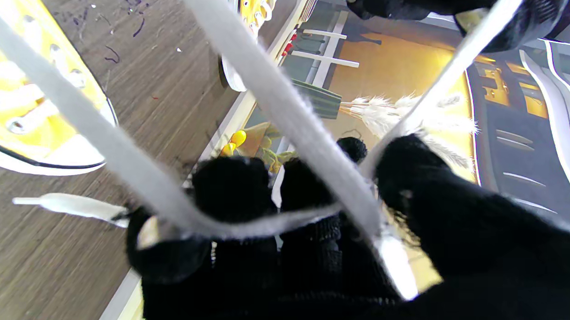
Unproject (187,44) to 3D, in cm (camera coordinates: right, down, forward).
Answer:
(-13.1, -15.6, 33.4)

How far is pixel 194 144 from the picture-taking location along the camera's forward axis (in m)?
0.436

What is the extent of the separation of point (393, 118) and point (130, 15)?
0.551m

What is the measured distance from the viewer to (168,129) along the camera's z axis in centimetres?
34.5

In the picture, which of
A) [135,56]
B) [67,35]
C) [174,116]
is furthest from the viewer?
[174,116]

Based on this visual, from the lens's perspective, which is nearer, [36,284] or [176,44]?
[36,284]

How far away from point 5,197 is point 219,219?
21.2 centimetres

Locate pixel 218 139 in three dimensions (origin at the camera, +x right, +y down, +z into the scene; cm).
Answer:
(-13.4, -4.0, 50.1)

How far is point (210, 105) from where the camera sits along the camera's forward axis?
45.4 centimetres

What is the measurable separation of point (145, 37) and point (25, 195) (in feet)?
0.586

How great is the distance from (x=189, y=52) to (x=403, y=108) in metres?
0.506

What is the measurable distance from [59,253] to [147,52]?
222 mm

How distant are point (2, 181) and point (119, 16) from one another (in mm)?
159

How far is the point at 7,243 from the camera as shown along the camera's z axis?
184mm

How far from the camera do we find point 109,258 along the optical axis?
12.25 inches

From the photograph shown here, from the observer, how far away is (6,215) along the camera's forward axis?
0.178 metres

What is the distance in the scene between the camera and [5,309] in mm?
198

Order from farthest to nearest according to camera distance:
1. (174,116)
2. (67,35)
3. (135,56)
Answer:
(174,116) > (135,56) > (67,35)

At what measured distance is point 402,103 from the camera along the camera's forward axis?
0.629 meters

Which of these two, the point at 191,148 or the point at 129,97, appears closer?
the point at 129,97

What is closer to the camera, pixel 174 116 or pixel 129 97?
pixel 129 97

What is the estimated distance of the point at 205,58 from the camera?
39.6 cm

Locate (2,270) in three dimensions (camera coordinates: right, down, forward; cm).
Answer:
(-22.2, 8.6, 18.6)
